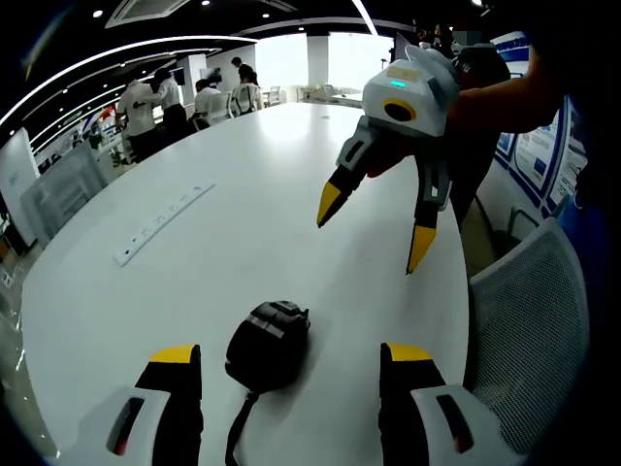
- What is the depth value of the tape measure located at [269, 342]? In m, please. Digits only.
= 0.145
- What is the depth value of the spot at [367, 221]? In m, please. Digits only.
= 0.351
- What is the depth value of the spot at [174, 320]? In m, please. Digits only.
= 0.223
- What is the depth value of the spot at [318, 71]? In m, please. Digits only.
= 3.540
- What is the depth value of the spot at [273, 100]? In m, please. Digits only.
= 3.960
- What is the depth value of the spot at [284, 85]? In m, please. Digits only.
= 3.970
